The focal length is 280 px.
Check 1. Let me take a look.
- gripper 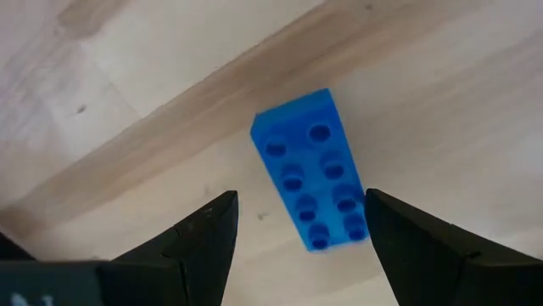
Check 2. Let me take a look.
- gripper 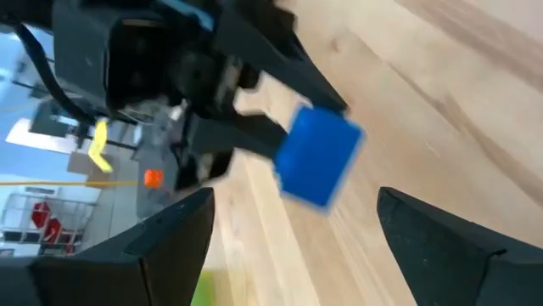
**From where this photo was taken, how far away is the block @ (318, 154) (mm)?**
~119mm

